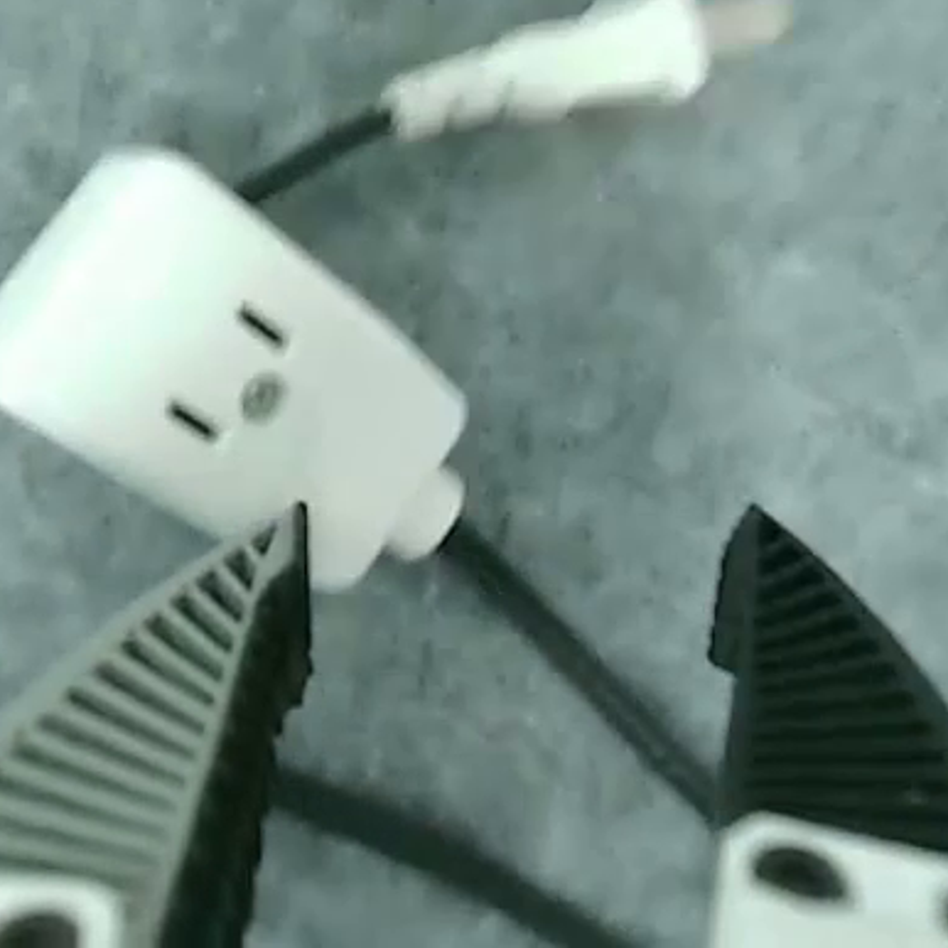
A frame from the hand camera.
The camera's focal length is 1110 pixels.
Length of the white plug seen at <163, 335> (longest side)?
a: 12.3 cm b: 5.9 cm c: 53.4 cm d: 25.6 cm
b: 5.9 cm
Jaw opening for the white plug seen at <163, 335>?
a: 1.8 cm b: 8.9 cm c: 5.2 cm d: 3.1 cm
d: 3.1 cm
What's the depth to the white plug seen at <163, 335>?
a: 5.5 cm b: 2.7 cm c: 11.4 cm
c: 11.4 cm
